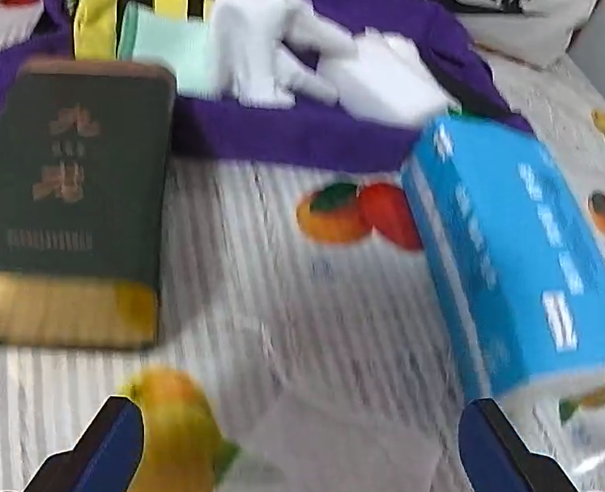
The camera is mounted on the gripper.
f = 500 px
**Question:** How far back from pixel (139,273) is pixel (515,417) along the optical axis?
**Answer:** 7.6 cm, approximately.

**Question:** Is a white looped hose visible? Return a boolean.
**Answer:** False

